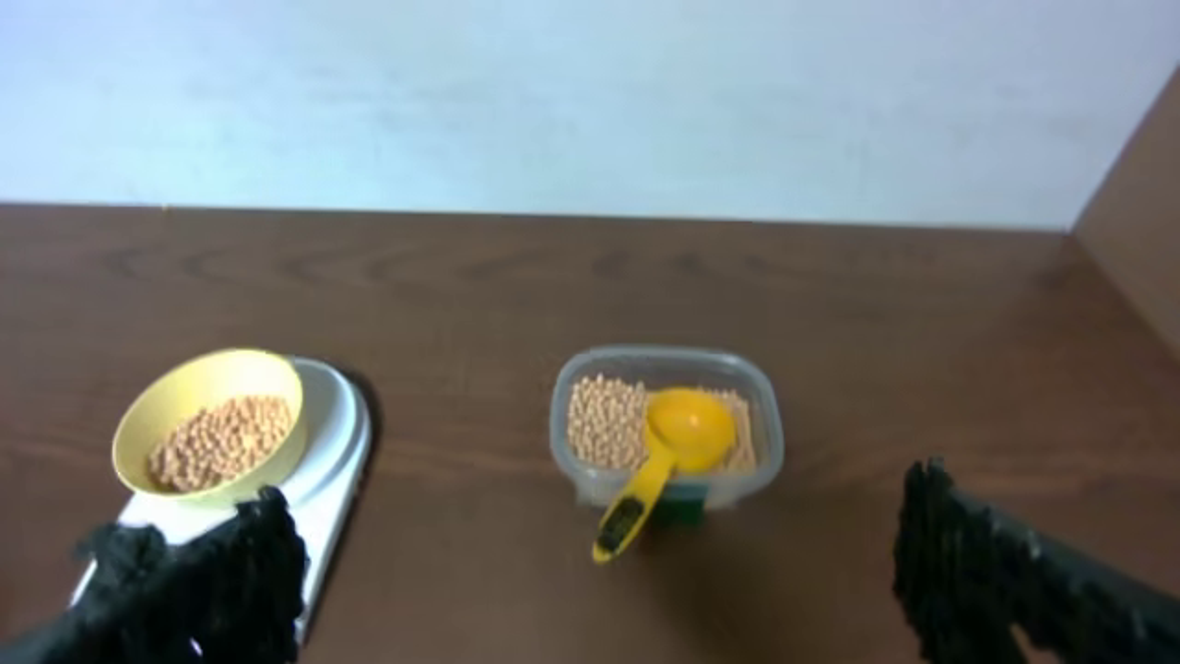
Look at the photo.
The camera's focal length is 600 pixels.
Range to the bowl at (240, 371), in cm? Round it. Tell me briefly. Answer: 45 cm or so.
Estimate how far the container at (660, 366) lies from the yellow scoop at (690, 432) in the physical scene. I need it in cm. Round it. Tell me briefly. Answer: 6 cm
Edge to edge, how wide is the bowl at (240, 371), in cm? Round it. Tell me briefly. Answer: Something like 12 cm.
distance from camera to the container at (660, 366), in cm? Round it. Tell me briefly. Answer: Depth: 46 cm.
